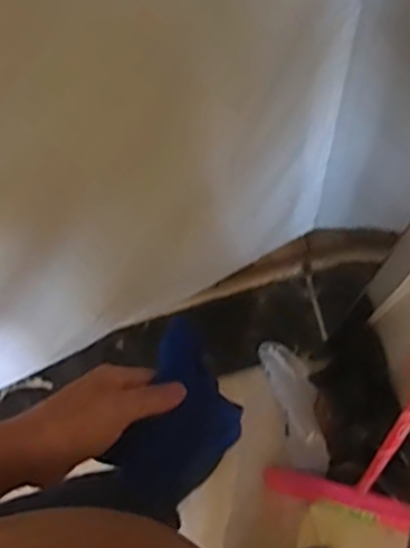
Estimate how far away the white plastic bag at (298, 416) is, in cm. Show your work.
Edge pixels: (279, 343), (318, 474)
Physical size ≈ 28.2 cm
Size in pixels = √((318 - 279)² + (474 - 343)²) = 137 px
Focal length ≈ 670 px
Distance = focal length · physical size / size in pixels = 670 · 28.2 / 137 = 137.9 cm
